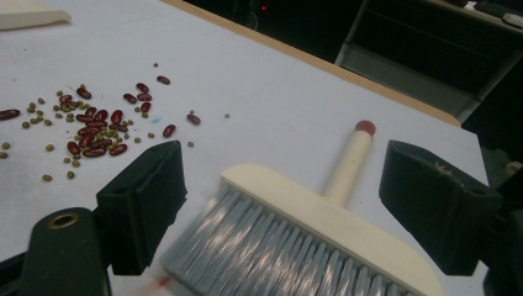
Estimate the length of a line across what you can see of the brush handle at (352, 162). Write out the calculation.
Actual size ≈ 2.1 cm
Opposite edges: (341, 158), (362, 167)
Apparent size = √((362 - 341)² + (167 - 158)²) = 23 px
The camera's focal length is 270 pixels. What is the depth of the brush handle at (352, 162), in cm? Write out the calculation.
Distance = focal length · actual size / apparent size = 270 · 2.1 / 23 = 24.7 cm
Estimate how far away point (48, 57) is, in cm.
29.0
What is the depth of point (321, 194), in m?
0.234
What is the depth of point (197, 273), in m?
0.159
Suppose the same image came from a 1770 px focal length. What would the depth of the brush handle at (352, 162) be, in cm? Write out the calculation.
Distance = focal length · actual size / apparent size = 1770 · 2.1 / 23 = 161.6 cm
